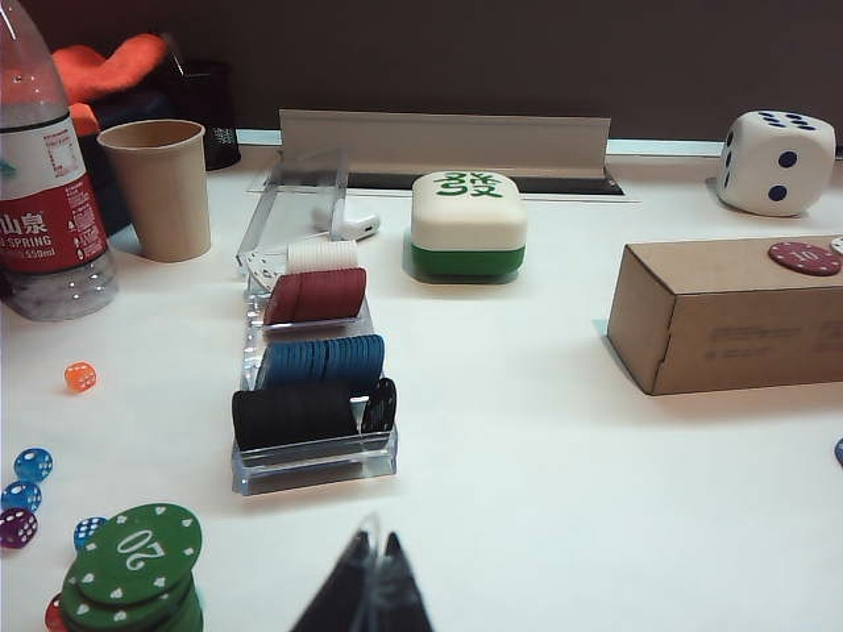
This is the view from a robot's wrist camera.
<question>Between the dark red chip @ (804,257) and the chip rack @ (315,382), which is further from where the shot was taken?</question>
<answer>Probably the dark red chip.</answer>
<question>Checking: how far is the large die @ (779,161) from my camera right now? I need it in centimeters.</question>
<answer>About 54.9 centimeters from the camera.</answer>
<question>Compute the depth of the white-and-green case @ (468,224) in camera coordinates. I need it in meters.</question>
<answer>Depth: 0.424 meters.</answer>
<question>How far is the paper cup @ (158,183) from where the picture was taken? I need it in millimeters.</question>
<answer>435 millimeters, roughly.</answer>
